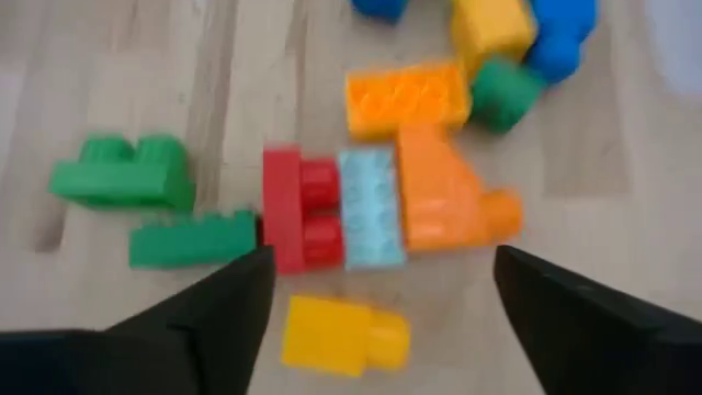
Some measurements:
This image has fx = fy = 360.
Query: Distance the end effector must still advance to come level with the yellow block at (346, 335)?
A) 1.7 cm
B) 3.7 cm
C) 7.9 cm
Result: B
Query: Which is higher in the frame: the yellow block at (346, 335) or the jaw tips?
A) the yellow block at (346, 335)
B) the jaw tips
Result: B
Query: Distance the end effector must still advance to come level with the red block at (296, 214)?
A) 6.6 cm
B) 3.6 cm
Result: A
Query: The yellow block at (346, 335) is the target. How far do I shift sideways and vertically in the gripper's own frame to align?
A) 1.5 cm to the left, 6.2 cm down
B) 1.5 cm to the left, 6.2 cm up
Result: A
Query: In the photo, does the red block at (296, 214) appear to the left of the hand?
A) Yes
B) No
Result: A
